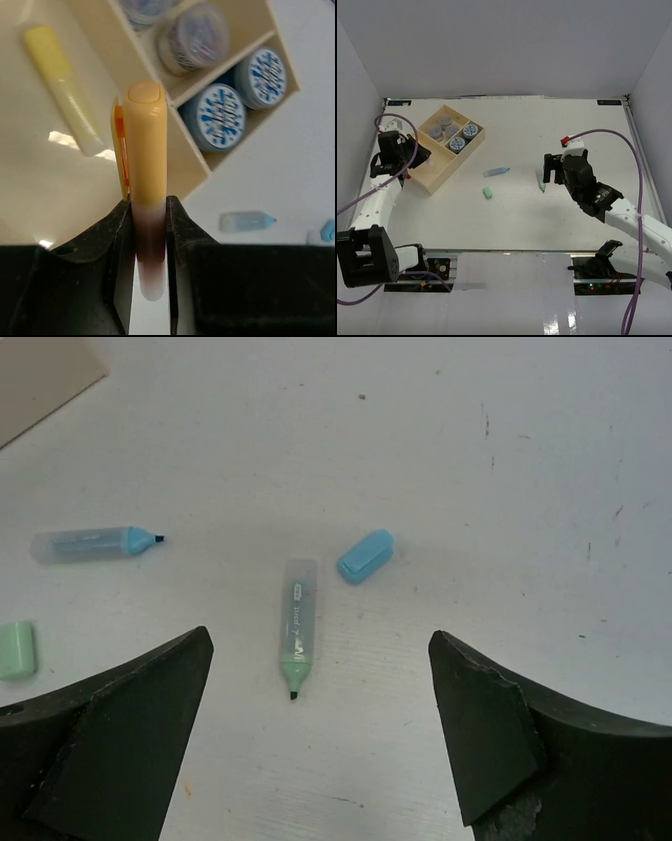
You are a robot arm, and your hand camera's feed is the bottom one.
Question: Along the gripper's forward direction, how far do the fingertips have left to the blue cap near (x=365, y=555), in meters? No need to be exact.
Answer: 0.13 m

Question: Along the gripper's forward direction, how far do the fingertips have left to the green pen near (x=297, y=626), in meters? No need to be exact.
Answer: 0.09 m

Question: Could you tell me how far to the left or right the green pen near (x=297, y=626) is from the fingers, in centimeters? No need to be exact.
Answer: 2 cm to the left

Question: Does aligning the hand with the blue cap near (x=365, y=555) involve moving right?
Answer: yes

